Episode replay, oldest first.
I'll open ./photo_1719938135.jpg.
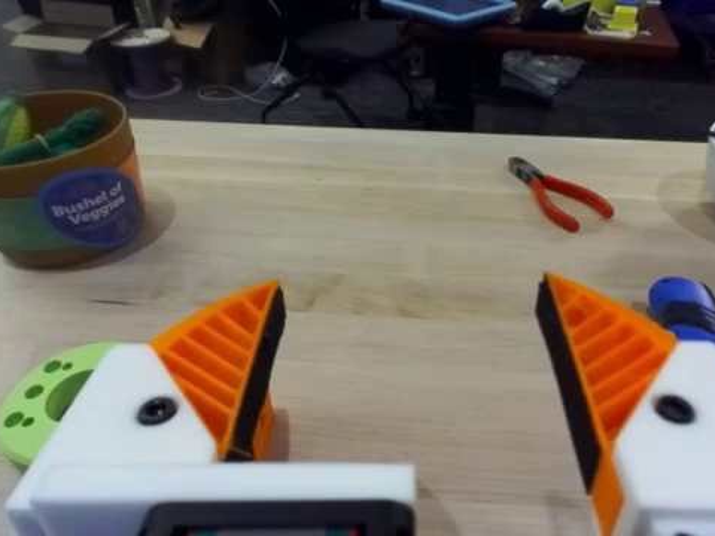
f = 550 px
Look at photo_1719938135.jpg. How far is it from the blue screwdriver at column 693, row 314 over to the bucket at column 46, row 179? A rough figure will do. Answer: 18 inches
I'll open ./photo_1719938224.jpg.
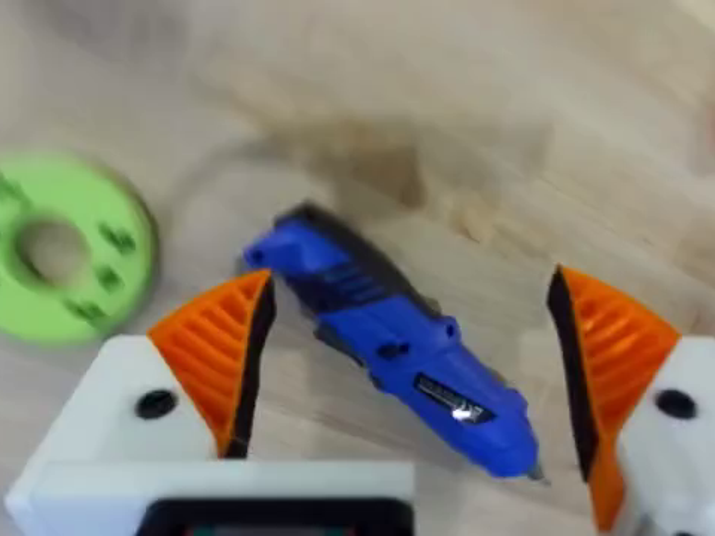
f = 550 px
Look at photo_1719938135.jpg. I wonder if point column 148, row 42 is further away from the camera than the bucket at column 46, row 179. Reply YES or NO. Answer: YES
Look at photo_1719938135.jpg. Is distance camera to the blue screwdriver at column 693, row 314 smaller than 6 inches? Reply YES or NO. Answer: NO
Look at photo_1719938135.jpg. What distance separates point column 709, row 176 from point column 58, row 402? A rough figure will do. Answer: 22 inches
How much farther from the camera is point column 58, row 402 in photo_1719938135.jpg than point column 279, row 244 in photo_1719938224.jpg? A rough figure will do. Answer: 3 inches
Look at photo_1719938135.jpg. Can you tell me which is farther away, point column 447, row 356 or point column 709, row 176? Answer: point column 709, row 176
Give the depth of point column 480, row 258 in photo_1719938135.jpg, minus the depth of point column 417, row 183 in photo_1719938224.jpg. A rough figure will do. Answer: 6 inches
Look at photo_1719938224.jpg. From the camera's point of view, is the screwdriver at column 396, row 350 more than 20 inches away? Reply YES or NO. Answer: NO
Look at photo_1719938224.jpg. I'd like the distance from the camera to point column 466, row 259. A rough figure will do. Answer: 13 inches
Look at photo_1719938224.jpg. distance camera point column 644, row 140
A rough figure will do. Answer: 13 inches
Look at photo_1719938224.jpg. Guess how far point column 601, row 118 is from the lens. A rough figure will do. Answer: 13 inches
